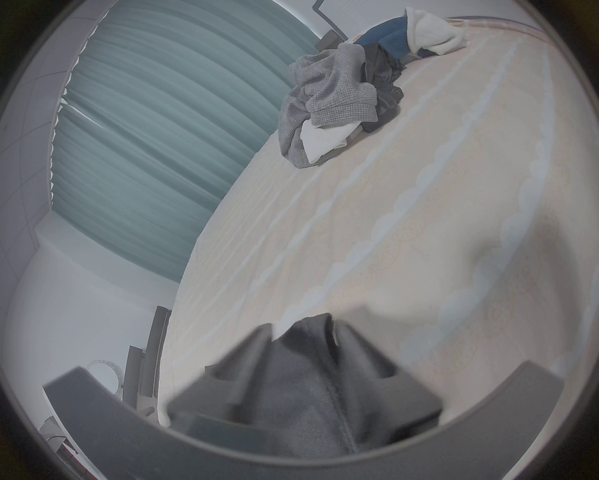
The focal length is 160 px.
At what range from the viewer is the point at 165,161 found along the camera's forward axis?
1.114m

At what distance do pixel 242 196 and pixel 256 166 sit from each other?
0.665 feet

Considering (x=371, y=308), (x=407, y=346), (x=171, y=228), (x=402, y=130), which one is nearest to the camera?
(x=407, y=346)

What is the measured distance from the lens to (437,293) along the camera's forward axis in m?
0.072

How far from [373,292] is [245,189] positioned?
0.627 m

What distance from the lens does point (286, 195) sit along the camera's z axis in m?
0.276

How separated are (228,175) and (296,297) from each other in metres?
1.528

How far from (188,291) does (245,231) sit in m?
0.513

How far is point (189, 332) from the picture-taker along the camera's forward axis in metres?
0.377

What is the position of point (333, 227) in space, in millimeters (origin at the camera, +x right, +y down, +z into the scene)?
(34, -12, 157)

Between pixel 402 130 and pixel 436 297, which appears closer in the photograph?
pixel 436 297

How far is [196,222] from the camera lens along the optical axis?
1.594 m

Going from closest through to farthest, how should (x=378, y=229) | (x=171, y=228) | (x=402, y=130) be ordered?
(x=378, y=229)
(x=402, y=130)
(x=171, y=228)

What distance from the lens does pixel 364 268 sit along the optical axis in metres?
0.115

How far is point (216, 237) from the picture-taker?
0.613 meters

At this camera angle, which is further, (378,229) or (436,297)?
(378,229)

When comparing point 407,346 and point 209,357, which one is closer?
point 407,346

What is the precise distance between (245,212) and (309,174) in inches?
9.63

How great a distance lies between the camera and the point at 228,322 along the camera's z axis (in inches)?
8.94

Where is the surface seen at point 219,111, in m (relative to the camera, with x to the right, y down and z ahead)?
(-0.638, -1.035, 1.002)

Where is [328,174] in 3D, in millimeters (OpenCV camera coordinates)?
(40, -88, 208)

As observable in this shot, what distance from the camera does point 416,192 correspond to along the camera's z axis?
0.106 meters

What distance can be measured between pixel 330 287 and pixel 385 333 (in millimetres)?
56
